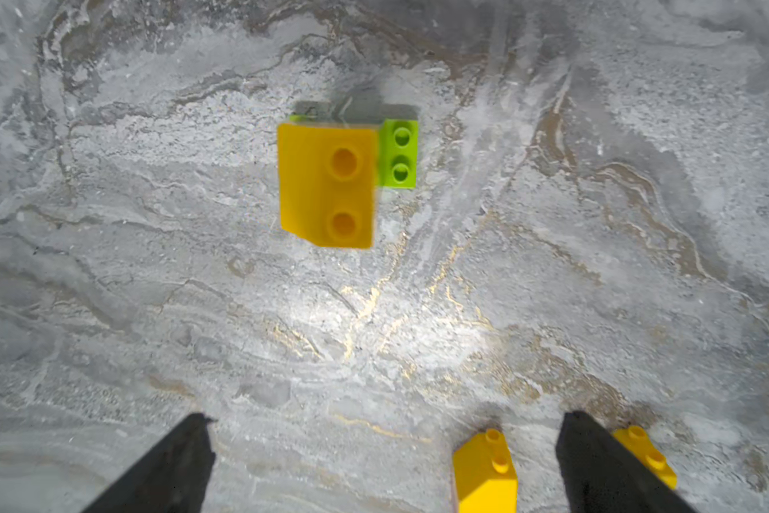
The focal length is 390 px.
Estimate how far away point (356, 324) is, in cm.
22.3
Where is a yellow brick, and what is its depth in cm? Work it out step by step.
Position in the image: (485, 478)
Endpoints: (454, 476), (516, 476)
Size in pixels = 516 - 454 = 62 px
Physical size: about 3.6 cm
Depth = focal length * physical size / size in pixels = 390 * 3.6 / 62 = 22.6 cm
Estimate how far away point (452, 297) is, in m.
0.22
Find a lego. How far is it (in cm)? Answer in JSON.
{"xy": [324, 156], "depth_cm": 10.3}
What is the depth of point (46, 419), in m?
0.24
